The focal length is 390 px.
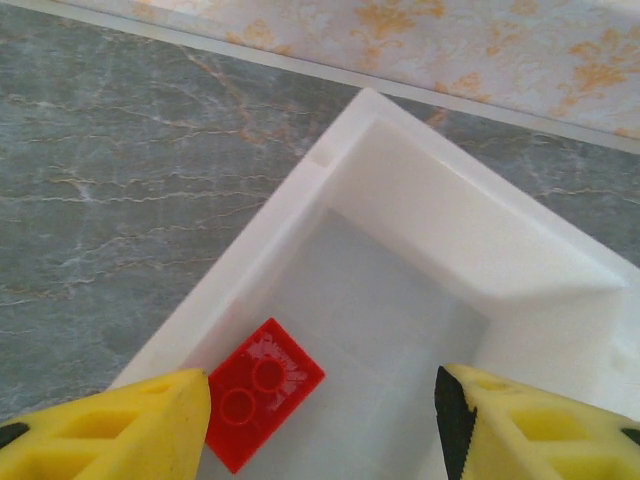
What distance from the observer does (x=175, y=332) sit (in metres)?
0.100

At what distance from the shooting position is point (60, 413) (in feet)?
0.229

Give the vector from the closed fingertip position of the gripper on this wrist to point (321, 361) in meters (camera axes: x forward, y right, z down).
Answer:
(0.083, 0.002, 0.019)

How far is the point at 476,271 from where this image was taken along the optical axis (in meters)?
0.169

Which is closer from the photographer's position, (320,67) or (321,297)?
(321,297)

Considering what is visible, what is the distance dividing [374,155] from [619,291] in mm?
93

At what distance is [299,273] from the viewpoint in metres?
0.188

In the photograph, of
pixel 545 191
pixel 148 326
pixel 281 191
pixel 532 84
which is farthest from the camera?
pixel 532 84

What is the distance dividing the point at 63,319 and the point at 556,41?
29.6cm

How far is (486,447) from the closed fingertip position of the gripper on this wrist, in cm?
3.9

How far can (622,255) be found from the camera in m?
0.231

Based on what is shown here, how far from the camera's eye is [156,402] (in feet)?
0.242

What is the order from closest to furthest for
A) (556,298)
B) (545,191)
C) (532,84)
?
(556,298) < (545,191) < (532,84)

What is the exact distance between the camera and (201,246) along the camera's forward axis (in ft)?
0.618

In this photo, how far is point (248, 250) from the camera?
0.110 meters

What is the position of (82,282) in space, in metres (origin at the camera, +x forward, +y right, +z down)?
(0.173, -0.103, 0.018)

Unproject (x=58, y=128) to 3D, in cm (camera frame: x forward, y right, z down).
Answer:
(19.6, -12.9, -5.6)

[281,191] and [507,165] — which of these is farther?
[507,165]

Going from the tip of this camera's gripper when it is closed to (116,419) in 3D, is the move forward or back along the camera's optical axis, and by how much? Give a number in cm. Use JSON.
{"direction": "back", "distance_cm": 2.2}

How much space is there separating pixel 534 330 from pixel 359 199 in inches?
3.53

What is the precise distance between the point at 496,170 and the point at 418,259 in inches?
3.65

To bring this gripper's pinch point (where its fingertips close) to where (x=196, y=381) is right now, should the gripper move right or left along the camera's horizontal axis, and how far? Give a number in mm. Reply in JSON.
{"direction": "left", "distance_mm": 28}

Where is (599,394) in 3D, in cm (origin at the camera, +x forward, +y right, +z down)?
(11.4, 8.3, 4.5)

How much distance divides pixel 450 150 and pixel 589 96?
0.649 feet

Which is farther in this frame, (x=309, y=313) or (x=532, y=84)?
(x=532, y=84)

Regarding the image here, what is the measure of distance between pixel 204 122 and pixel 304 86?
0.206ft

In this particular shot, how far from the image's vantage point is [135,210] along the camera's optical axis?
0.188 m
